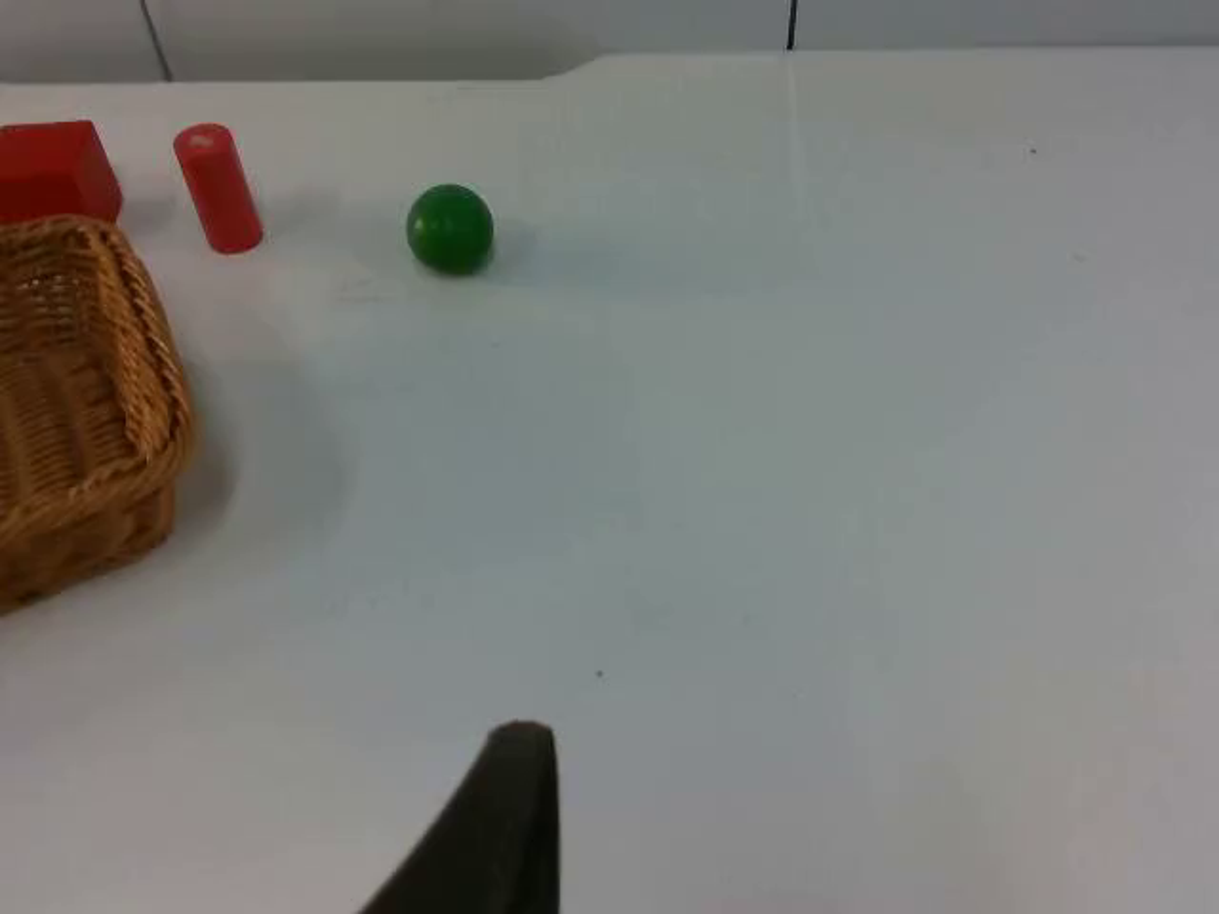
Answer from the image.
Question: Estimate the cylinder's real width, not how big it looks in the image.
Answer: About 2.9 centimeters.

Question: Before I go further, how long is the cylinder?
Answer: close to 6.7 centimeters

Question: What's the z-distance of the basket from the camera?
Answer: 51.4 centimeters, roughly.

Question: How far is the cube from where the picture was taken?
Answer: Roughly 57.4 centimeters from the viewpoint.

